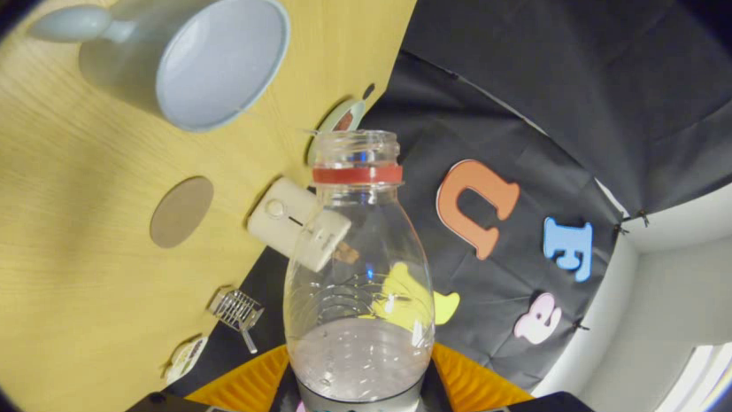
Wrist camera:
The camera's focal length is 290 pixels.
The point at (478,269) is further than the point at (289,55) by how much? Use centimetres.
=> Around 63.5 cm
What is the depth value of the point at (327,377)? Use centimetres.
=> Around 8.8 cm
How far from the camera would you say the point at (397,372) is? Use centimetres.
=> Around 8.9 cm
